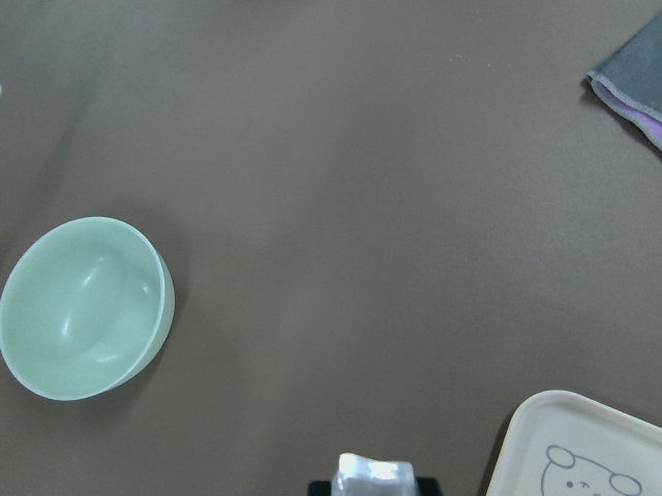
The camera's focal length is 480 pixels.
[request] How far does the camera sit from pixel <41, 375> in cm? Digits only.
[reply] 35.2
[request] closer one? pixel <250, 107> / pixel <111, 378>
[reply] pixel <111, 378>
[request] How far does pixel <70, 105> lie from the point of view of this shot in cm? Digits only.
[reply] 48.1
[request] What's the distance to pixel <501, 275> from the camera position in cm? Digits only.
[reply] 36.2
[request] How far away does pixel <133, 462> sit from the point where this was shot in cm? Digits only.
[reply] 36.6
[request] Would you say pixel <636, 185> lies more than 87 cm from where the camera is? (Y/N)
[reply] N
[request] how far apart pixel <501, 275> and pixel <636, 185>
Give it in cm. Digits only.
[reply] 12.5
